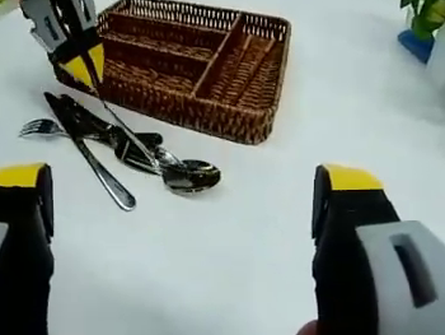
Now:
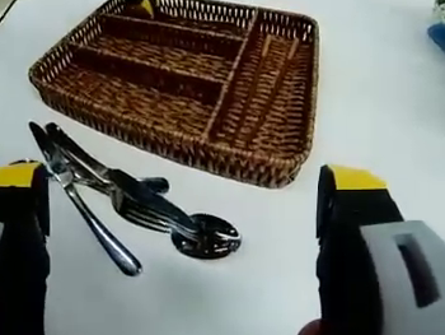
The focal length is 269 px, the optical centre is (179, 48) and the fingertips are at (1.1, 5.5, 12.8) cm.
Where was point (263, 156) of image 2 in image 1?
[239, 108]
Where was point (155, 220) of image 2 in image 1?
[150, 163]
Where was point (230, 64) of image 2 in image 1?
[215, 49]
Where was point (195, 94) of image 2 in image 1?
[186, 74]
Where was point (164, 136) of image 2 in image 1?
[160, 94]
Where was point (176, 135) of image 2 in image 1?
[169, 93]
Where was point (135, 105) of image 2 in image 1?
[136, 80]
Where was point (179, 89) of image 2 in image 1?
[174, 69]
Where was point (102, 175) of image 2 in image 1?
[106, 130]
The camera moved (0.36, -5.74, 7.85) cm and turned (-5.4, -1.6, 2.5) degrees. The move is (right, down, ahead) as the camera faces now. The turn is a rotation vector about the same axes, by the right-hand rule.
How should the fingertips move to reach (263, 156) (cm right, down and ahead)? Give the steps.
Match in image 1: (239, 108)
Lens distortion: too large to triangulate
Depth by eye ~ 21.0 cm
Right of the camera ~ 7.2 cm
Down from the camera ~ 9.2 cm
Offset = (right, down, depth) - fingertips = (7.2, 9.2, 21.0) - (1.1, 5.5, 12.8) = (6.1, 3.7, 8.2) cm
If I closed now, would that point be between the fingertips? no
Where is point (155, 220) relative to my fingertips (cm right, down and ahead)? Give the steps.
Match in image 1: (150, 163)
Lens distortion: too large to triangulate
Depth by eye ~ 21.3 cm
Right of the camera ~ -2.2 cm
Down from the camera ~ 16.1 cm
Offset = (right, down, depth) - fingertips = (-2.2, 16.1, 21.3) - (1.1, 5.5, 12.8) = (-3.3, 10.6, 8.5) cm
If I closed now, would that point be between the fingertips? no
